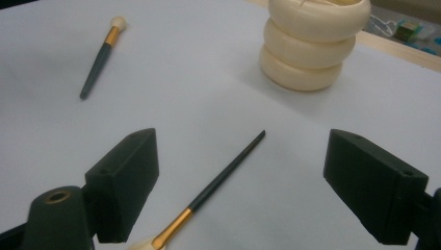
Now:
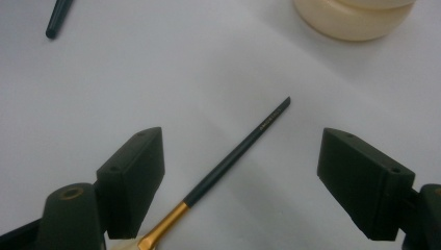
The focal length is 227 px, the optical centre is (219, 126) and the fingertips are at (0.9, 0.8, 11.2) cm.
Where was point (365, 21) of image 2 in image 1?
[311, 76]
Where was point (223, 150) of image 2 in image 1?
[217, 169]
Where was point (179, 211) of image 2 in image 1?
[184, 216]
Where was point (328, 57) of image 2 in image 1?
[290, 103]
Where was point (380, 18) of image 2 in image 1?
[320, 74]
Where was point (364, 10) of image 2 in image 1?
[309, 70]
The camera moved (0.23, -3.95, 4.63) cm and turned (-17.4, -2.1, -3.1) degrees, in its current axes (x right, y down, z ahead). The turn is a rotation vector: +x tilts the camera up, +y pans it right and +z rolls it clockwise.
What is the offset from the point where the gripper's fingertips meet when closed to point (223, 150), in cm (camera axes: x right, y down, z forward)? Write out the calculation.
Same point in image 1: (217, 169)
Lens distortion: small
Without the rotation = (217, 169) rotated by (17.4, 2.1, 3.1) degrees = (225, 100)
Disparity in y = 100 - 150 = -50 px
Pixels from centre = 100 - 126 = -26 px
Depth = (focal length × move down - pixels from centre × move ahead) / disparity = (227 × (-3.95) - (-26) × 4.63) / (-50) = (-896.65 - (-120.38)) / (-50) = -776.27 / (-50) = 15.5 cm
Right of the camera = (x - centre x) × depth / focal length = (223 - 219) × 15.5 / 227 = 0.3 cm
Down from the camera = (y - centre y) × depth / focal length = (150 - 126) × 15.5 / 227 = 1.6 cm
Offset = (right, down, depth) - fingertips = (0.3, 1.6, 15.5) - (0.9, 0.8, 11.2) = (-0.6, 0.8, 4.3) cm
If I closed now, would that point be between the fingertips? no
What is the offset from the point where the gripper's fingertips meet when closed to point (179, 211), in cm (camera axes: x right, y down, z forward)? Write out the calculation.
Same point in image 1: (184, 216)
Lens distortion: small
Without the rotation = (184, 216) rotated by (17.4, 2.1, 3.1) degrees = (192, 141)
Disparity in y = 141 - 211 = -70 px
Pixels from centre = 141 - 126 = 15 px
Depth = (focal length × move down - pixels from centre × move ahead) / disparity = (227 × (-3.95) - 15 × 4.63) / (-70) = (-896.65 - 69.45) / (-70) = -966.1 / (-70) = 13.8 cm
Right of the camera = (x - centre x) × depth / focal length = (179 - 219) × 13.8 / 227 = -2.4 cm
Down from the camera = (y - centre y) × depth / focal length = (211 - 126) × 13.8 / 227 = 5.2 cm
Offset = (right, down, depth) - fingertips = (-2.4, 5.2, 13.8) - (0.9, 0.8, 11.2) = (-3.3, 4.4, 2.6) cm
If I closed now, would that point be between the fingertips? no
